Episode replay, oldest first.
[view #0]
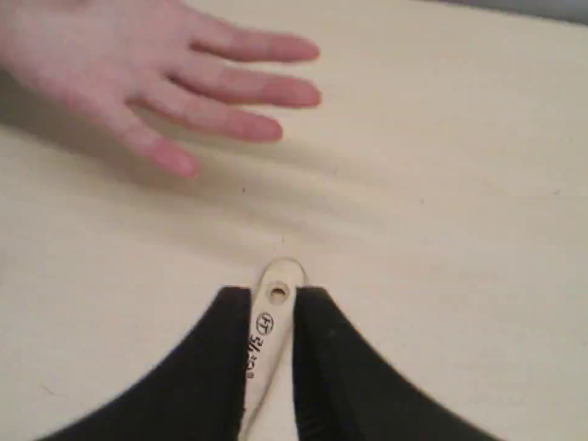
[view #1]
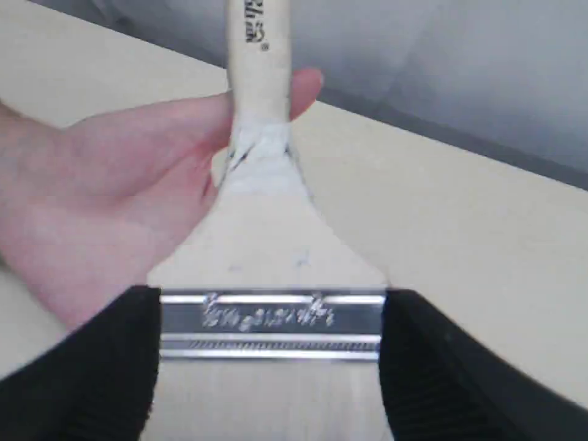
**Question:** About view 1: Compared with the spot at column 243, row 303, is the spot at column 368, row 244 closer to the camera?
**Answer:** No

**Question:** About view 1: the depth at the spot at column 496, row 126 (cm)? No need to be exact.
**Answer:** 43 centimetres

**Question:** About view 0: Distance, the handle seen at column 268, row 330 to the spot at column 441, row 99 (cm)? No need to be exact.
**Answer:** 21 centimetres

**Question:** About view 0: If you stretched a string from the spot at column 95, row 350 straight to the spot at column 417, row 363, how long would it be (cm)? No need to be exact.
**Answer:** 17 centimetres

